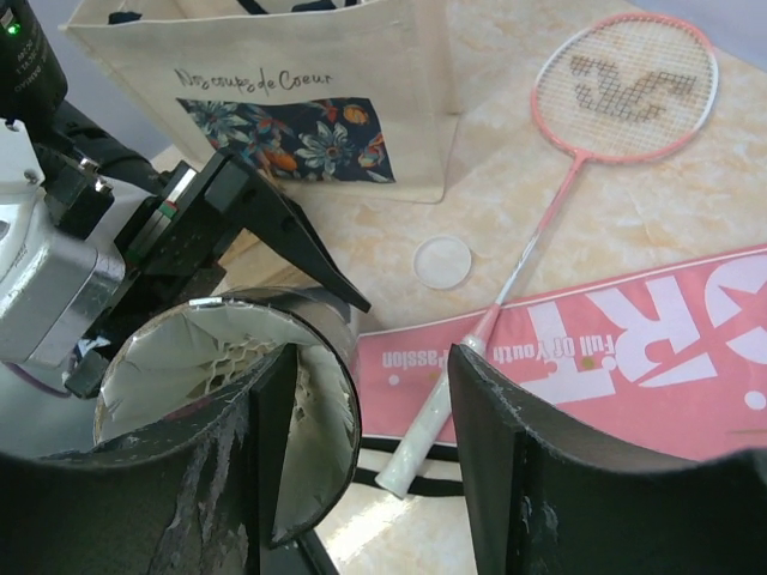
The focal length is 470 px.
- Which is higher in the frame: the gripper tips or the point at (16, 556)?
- The gripper tips are higher in the frame.
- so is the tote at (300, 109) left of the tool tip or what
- yes
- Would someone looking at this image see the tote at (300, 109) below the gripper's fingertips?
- No.
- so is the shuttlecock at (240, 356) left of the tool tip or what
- yes
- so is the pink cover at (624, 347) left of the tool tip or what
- no
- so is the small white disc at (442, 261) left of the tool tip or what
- no
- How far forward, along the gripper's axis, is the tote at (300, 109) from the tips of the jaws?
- 368 mm or so.
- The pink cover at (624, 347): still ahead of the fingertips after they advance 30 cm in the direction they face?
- no
